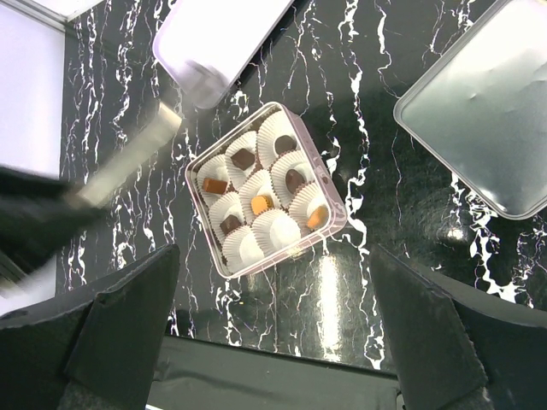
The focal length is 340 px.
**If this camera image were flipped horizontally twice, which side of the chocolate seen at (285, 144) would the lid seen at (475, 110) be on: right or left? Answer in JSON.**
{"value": "right"}

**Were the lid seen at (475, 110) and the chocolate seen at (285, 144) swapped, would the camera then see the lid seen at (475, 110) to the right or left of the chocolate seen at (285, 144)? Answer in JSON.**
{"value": "left"}

